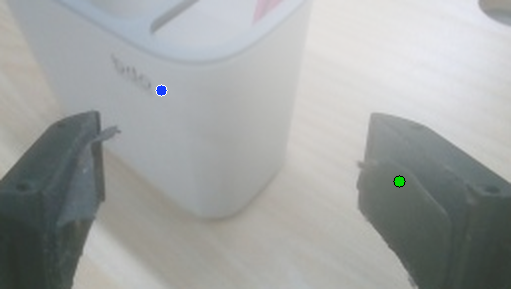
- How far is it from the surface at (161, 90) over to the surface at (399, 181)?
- 89 millimetres.
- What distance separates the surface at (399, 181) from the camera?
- 90 millimetres.
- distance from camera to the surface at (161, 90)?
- 149 millimetres.
